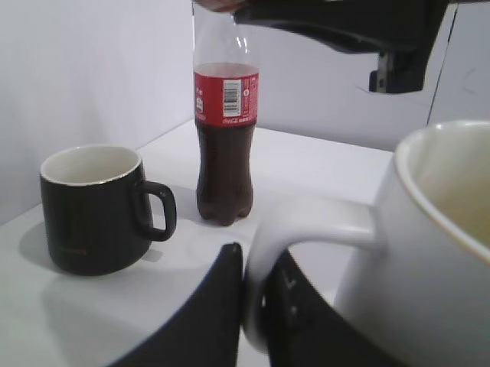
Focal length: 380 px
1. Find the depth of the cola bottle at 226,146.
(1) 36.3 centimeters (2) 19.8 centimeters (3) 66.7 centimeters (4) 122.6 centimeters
1
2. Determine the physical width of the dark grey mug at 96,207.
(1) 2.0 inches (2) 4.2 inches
2
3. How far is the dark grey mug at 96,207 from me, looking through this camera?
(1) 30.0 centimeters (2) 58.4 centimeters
1
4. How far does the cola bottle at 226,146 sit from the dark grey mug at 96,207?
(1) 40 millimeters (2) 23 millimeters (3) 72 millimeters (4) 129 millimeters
4
